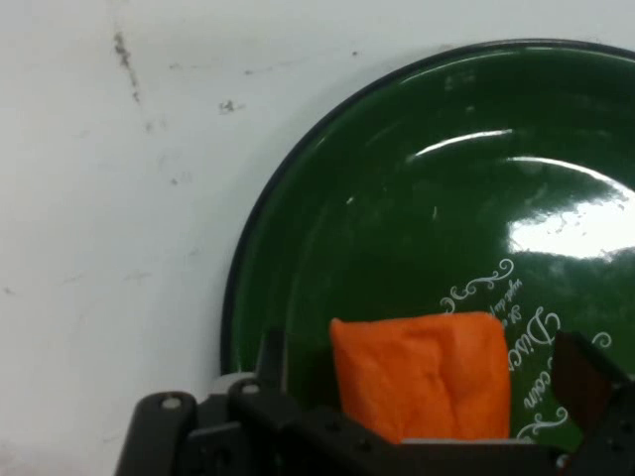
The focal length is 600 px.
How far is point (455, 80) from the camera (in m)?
0.240
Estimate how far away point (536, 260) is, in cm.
24.1
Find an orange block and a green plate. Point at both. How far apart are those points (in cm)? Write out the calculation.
Orange block: at (427, 375), depth ≈ 18.7 cm
Green plate: at (417, 208), depth ≈ 24.9 cm
Gap across the image ≈ 5.5 cm
Depth gap = 24.9 − 18.7 = 6.2 cm
Distance = √(gap across the image² + depth gap²) = √(5.5² + 6.2²) = 8.3 cm
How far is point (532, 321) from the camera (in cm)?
23.5
